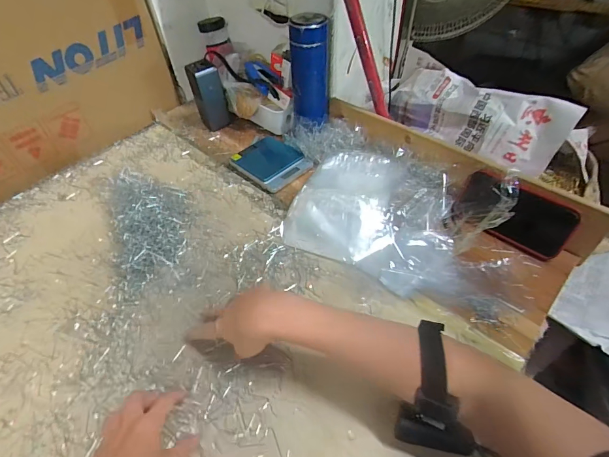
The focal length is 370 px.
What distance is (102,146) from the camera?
2.440 ft

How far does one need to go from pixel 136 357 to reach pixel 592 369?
23.46 inches

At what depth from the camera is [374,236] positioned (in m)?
0.535

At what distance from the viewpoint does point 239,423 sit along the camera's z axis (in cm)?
40.1

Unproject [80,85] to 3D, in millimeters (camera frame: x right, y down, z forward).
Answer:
(-400, -255, 656)

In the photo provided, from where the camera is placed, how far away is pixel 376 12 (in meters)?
0.673

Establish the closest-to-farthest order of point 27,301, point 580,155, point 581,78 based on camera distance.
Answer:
point 27,301
point 580,155
point 581,78

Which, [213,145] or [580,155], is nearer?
[213,145]

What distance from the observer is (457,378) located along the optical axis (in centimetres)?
33.0

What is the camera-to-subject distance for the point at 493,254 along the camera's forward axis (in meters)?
0.526

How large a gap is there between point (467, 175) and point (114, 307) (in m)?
0.536

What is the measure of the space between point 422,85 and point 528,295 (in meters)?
0.385

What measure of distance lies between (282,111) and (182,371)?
48.1 cm

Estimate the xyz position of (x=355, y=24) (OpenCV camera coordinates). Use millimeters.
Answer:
(77, -307, 553)

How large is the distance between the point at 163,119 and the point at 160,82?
74mm

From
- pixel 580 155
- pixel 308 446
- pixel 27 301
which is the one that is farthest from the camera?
pixel 580 155

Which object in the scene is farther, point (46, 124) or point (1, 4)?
point (46, 124)

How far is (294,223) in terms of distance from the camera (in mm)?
564

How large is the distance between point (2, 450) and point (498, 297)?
59.6cm

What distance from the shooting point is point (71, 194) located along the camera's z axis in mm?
657

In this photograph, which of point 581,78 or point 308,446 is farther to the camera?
point 581,78

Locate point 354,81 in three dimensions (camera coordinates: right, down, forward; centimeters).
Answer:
(9.7, -28.6, 71.4)

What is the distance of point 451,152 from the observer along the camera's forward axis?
565 millimetres
